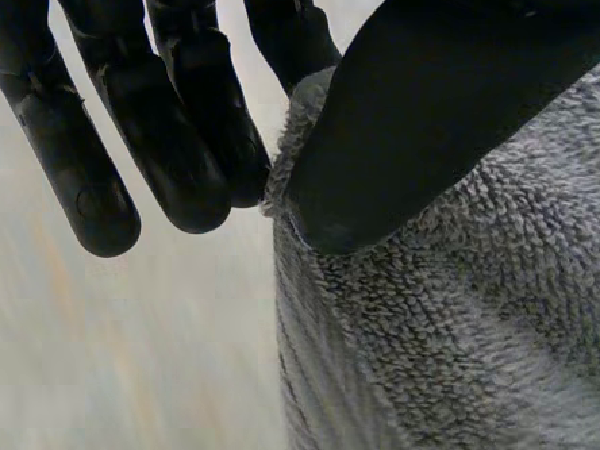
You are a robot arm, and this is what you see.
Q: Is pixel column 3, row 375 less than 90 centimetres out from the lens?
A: Yep.
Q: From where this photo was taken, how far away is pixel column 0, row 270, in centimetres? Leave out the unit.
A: 53.5
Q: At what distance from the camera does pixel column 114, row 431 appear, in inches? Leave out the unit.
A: 19.1
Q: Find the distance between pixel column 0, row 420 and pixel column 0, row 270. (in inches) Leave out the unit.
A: 6.0
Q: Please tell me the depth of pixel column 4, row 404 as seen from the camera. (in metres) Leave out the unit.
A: 0.488
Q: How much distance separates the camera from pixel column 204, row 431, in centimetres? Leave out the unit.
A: 49.0
